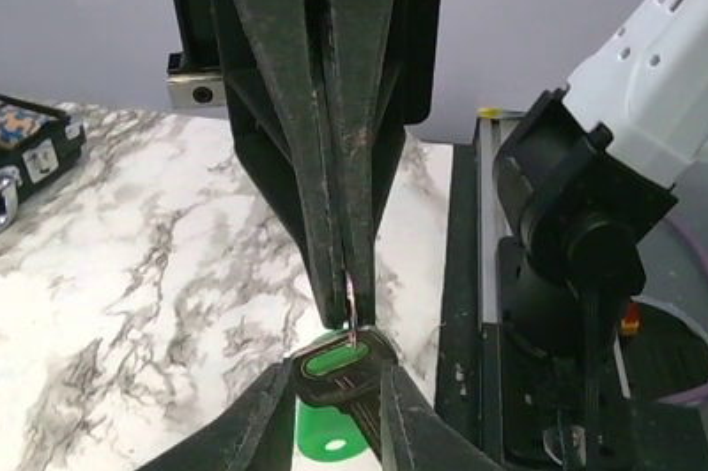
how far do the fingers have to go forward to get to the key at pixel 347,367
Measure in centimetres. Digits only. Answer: 0.5
